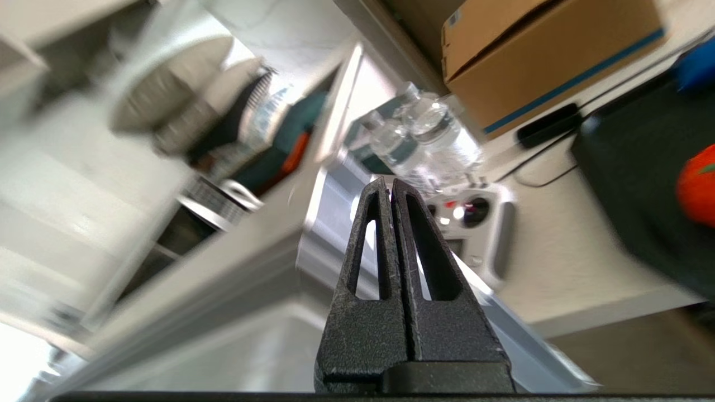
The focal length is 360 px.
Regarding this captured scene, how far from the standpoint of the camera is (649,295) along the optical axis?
1.141 feet

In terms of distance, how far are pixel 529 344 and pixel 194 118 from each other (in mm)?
1338

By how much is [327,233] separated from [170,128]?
138.6 centimetres

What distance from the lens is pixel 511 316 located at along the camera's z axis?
30.4cm

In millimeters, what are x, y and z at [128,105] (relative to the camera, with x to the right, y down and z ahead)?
(-799, -330, 1239)

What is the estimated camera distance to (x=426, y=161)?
594 millimetres

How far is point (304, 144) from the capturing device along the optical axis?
145.9 cm

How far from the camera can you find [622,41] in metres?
0.54

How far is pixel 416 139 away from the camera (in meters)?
0.58

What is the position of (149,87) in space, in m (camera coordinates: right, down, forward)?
(-0.702, -0.376, 1.197)

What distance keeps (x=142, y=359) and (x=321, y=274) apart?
0.810 feet

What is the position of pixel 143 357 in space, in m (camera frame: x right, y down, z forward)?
(-0.195, 0.142, 0.322)

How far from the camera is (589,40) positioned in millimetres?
554

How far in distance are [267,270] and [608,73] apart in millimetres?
638

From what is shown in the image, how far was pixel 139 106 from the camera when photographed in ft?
4.04

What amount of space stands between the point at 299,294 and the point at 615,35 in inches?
24.29

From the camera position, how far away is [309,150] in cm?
141.5
